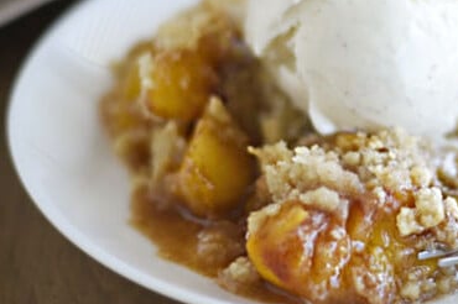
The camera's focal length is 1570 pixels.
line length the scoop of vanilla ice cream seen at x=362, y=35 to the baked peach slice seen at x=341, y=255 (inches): 2.7
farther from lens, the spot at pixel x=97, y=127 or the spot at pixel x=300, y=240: spot at pixel x=97, y=127
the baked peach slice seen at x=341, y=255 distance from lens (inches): 14.8
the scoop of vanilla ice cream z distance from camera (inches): 16.5
